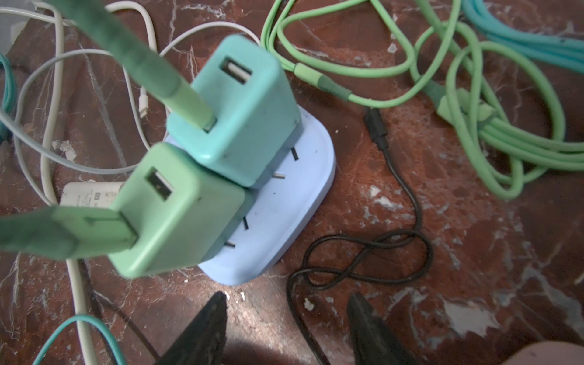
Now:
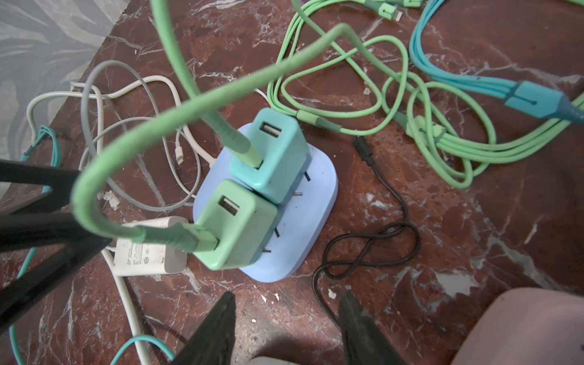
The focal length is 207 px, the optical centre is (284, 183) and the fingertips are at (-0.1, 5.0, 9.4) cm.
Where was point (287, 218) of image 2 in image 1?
[261, 207]
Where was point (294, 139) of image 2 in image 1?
[272, 91]
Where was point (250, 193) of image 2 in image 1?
[194, 169]
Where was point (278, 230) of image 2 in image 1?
[247, 220]
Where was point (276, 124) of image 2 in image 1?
[246, 62]
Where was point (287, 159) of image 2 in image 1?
[259, 123]
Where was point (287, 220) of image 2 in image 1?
[261, 208]
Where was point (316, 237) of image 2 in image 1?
[299, 232]
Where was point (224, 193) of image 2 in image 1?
[155, 165]
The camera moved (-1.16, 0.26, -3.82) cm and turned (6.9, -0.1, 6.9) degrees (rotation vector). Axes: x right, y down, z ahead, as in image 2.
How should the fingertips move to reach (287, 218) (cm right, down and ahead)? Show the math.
Match in image 1: (261, 207)
Lens distortion: small
With the camera's turn undone = (261, 207) rotated by (-6.9, 0.1, -6.9) degrees = (265, 235)
Shift in x = 265 − 287 = -22 px
Pixels from centre = 265 − 284 = -19 px
Depth = (focal length × move right − pixels from centre × move ahead) / shift = (207 × (-1.16) − (-19) × (-3.82)) / (-22) = (-240.12 − 72.58) / (-22) = -312.7 / (-22) = 14.2 cm
Right of the camera = (x − centre x) × depth / focal length = (287 − 284) × 14.2 / 207 = 0.2 cm
Down from the camera = (y − centre y) × depth / focal length = (218 − 183) × 14.2 / 207 = 2.4 cm
From the fingertips = (right, down, depth) − fingertips = (0.2, 2.4, 14.2) − (-0.1, 5.0, 9.4) = (0.3, -2.6, 4.8) cm
Between the fingers? no
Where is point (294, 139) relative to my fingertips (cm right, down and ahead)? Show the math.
Match in image 1: (272, 91)
Lens distortion: small
With the camera's turn undone = (272, 91) rotated by (-6.9, 0.1, -6.9) degrees = (264, 121)
Shift in x = 264 − 294 = -30 px
Pixels from centre = 264 − 284 = -20 px
Depth = (focal length × move right − pixels from centre × move ahead) / shift = (207 × (-1.16) − (-20) × (-3.82)) / (-30) = (-240.12 − 76.4) / (-30) = -316.52 / (-30) = 10.6 cm
Right of the camera = (x − centre x) × depth / focal length = (294 − 284) × 10.6 / 207 = 0.5 cm
Down from the camera = (y − centre y) × depth / focal length = (139 − 183) × 10.6 / 207 = -2.3 cm
From the fingertips = (right, down, depth) − fingertips = (0.5, -2.3, 10.6) − (-0.1, 5.0, 9.4) = (0.6, -7.3, 1.2) cm
Between the fingers? no
